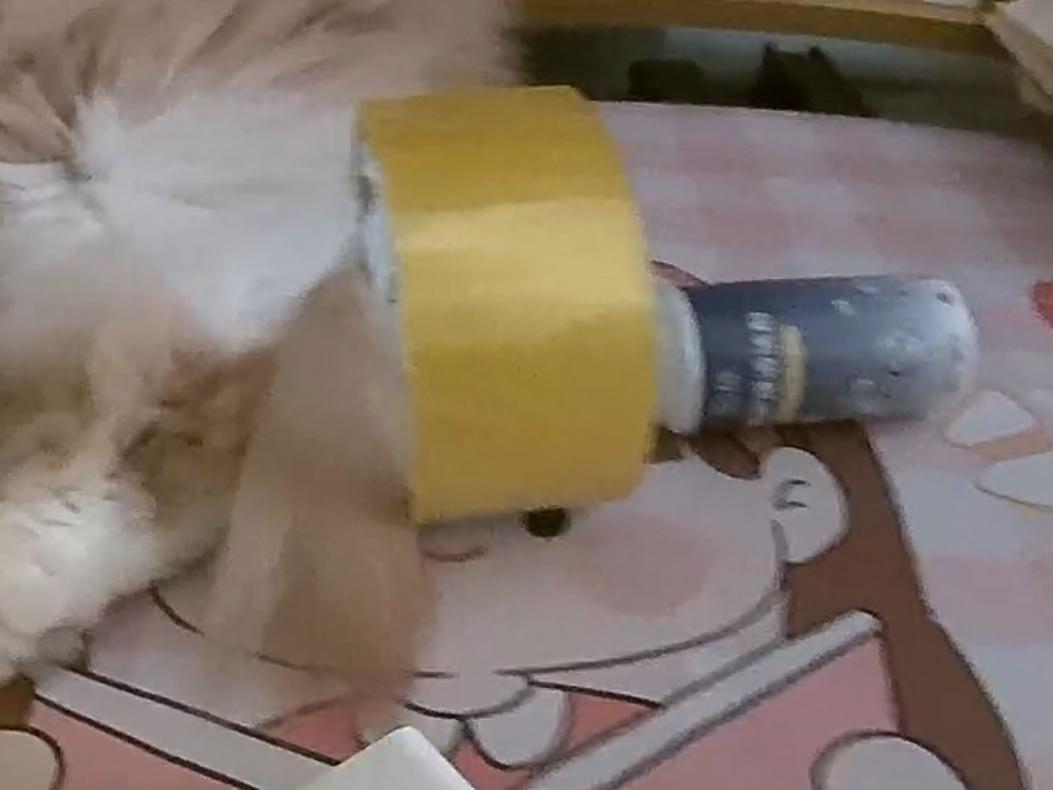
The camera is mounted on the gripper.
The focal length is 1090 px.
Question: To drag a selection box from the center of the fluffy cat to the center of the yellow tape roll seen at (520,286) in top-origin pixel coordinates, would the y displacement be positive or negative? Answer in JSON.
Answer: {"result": "positive"}

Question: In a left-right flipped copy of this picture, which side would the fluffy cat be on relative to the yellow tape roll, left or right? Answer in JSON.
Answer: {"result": "right"}

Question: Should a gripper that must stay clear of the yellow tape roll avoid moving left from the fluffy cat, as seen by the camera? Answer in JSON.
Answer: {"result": "no"}

